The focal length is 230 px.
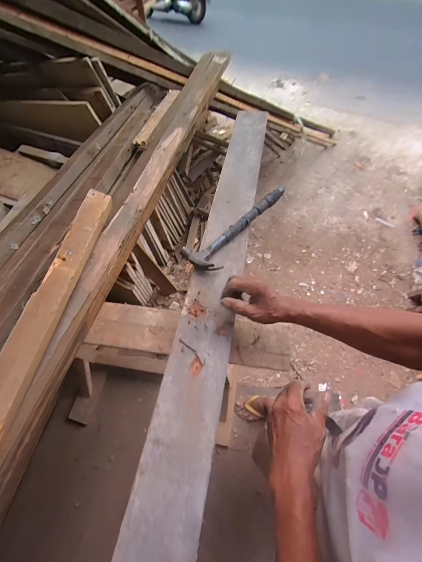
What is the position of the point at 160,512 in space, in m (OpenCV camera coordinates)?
(-0.075, 0.346, 0.337)

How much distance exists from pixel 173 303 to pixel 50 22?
3.962 feet

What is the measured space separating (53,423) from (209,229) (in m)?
1.275

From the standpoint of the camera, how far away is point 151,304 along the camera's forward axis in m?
1.483

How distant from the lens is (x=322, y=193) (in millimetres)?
1769

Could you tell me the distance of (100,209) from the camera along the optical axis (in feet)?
1.801

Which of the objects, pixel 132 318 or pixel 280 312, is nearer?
pixel 280 312

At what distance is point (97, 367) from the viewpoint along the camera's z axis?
3.826 feet

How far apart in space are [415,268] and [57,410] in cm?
216.2

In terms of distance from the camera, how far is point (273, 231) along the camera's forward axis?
1717 millimetres

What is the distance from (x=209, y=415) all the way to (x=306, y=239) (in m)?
1.500

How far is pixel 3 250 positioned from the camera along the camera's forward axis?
56.1 cm

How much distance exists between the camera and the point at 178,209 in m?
1.628

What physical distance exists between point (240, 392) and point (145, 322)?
839 mm

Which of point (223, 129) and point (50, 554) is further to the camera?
point (223, 129)

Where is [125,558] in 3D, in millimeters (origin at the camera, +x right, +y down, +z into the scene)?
(-121, 392, 319)

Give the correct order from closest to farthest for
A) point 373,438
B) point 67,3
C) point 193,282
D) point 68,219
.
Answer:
point 373,438, point 193,282, point 68,219, point 67,3

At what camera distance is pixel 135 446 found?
42.63 inches

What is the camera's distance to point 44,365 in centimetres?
44.4

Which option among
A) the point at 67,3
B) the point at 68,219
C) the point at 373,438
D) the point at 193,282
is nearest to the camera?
the point at 373,438

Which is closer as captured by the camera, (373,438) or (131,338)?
(373,438)

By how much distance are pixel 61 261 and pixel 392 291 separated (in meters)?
1.638

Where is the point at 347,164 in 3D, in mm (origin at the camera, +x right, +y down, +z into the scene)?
(1079, -919, 1782)
